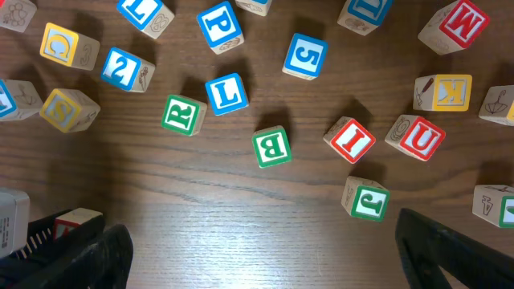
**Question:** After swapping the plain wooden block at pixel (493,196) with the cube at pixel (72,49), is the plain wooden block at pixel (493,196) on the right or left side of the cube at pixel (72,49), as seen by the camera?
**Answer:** left

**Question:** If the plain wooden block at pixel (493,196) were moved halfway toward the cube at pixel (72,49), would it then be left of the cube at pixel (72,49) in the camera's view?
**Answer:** no

